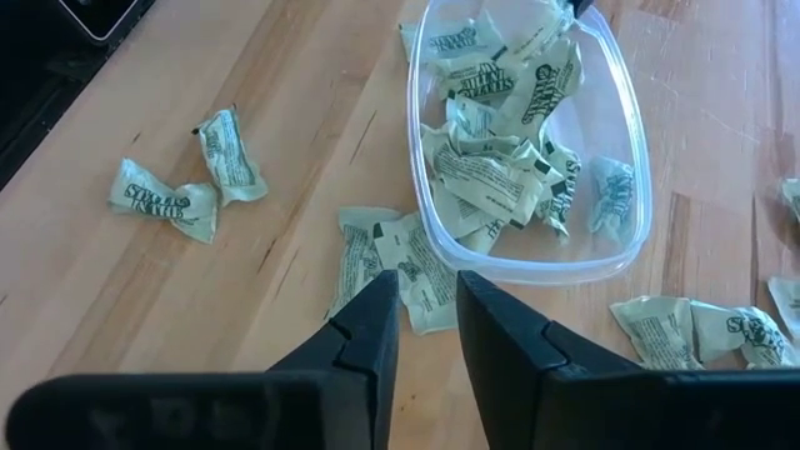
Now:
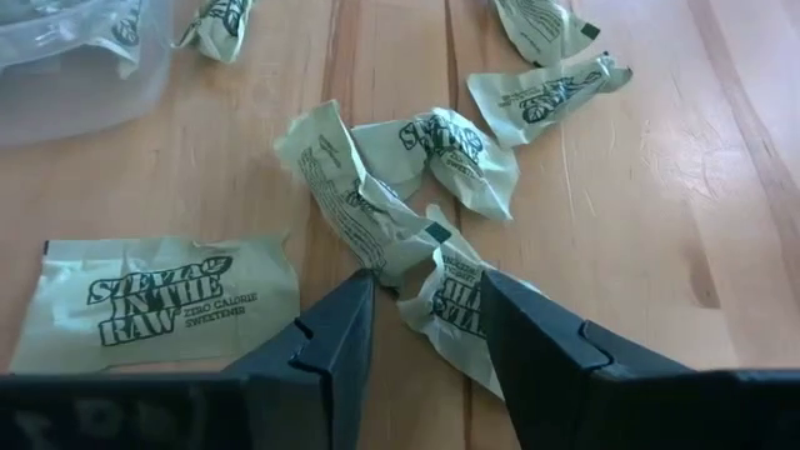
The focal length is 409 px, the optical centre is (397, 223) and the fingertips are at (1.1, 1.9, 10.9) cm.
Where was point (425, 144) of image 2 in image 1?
[747, 335]
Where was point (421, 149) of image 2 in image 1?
[742, 336]
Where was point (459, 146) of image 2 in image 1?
[773, 347]
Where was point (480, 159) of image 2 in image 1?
[782, 357]
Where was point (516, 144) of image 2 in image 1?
out of view
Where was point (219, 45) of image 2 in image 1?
[615, 232]
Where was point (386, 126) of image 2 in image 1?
[718, 311]
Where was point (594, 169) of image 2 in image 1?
out of view
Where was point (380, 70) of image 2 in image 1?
[703, 257]
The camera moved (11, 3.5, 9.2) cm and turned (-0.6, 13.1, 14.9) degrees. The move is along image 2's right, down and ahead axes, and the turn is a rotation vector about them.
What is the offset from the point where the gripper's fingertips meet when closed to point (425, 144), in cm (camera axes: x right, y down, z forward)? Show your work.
Match in image 1: (747, 335)
Lens distortion: small
Without the rotation = (747, 335) rotated by (0.6, -13.1, -14.9) degrees = (623, 246)
Disparity in x = 623 - 425 = 198 px
Pixels from centre = 623 - 397 = 226 px
Depth = (focal length * move right - pixels from centre * move ahead) / disparity = (409 * 11 - 226 * 9.2) / 198 = (4499 - 2079.2) / 198 = 2419.8 / 198 = 12.2 cm
Right of the camera = (x - centre x) * depth / focal length = (425 - 397) * 12.2 / 409 = 0.8 cm
Down from the camera = (y - centre y) * depth / focal length = (144 - 223) * 12.2 / 409 = -2.4 cm
From the fingertips = (right, down, depth) - fingertips = (0.8, -2.4, 12.2) - (1.1, 1.9, 10.9) = (-0.3, -4.3, 1.3) cm
Between the fingers? no
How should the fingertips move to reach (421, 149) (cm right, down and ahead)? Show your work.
Match in image 1: (742, 336)
Lens distortion: small
Without the rotation = (742, 336) rotated by (0.6, -13.1, -14.9) degrees = (620, 247)
Disparity in x = 620 - 421 = 199 px
Pixels from centre = 620 - 397 = 223 px
Depth = (focal length * move right - pixels from centre * move ahead) / disparity = (409 * 11 - 223 * 9.2) / 199 = (4499 - 2051.6) / 199 = 2447.4 / 199 = 12.3 cm
Right of the camera = (x - centre x) * depth / focal length = (421 - 397) * 12.3 / 409 = 0.7 cm
Down from the camera = (y - centre y) * depth / focal length = (149 - 223) * 12.3 / 409 = -2.2 cm
From the fingertips = (right, down, depth) - fingertips = (0.7, -2.2, 12.3) - (1.1, 1.9, 10.9) = (-0.4, -4.1, 1.4) cm
Between the fingers? no
